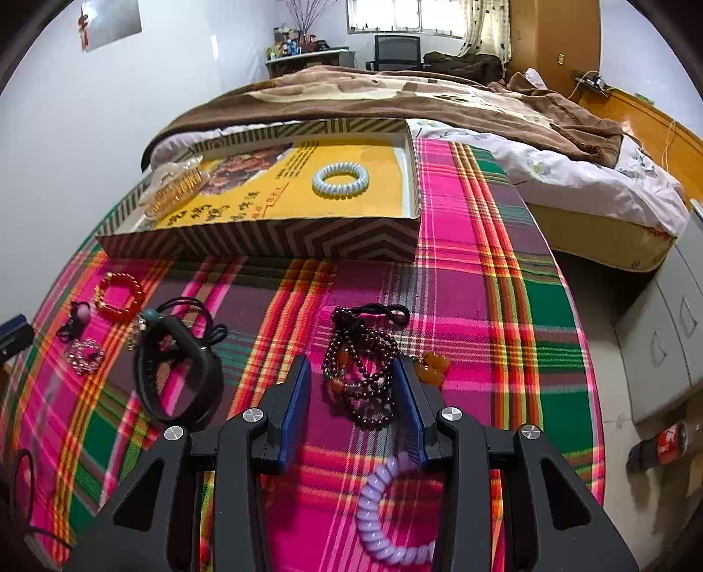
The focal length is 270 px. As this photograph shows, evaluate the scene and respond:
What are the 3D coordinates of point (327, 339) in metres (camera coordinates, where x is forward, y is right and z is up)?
(0.141, -0.011, -0.023)

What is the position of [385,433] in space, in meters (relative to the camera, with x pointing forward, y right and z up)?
(0.108, 0.016, -0.061)

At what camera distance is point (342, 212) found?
8.20 inches

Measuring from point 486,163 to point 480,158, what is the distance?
0.057ft

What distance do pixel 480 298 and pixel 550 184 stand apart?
0.528 metres

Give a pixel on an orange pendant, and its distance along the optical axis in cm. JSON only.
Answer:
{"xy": [436, 363], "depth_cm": 12.2}

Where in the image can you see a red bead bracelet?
(118,295)

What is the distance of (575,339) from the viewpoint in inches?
4.87

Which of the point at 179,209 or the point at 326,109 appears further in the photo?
the point at 326,109

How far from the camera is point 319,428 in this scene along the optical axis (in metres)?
0.112

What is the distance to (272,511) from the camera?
0.086m

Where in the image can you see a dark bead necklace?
[364,369]

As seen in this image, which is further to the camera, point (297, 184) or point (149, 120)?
point (149, 120)

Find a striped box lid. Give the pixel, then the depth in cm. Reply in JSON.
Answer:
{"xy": [263, 244], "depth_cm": 17.4}

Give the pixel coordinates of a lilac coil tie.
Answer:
(387,515)

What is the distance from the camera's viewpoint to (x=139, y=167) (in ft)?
3.428

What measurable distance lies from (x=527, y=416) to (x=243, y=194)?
0.941 ft

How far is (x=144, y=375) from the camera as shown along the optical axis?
116 mm

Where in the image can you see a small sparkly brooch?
(83, 354)

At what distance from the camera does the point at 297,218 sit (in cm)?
15.2

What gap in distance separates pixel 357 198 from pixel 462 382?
6.60 inches

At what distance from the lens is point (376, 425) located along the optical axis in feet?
0.365

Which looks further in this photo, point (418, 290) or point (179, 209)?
point (179, 209)
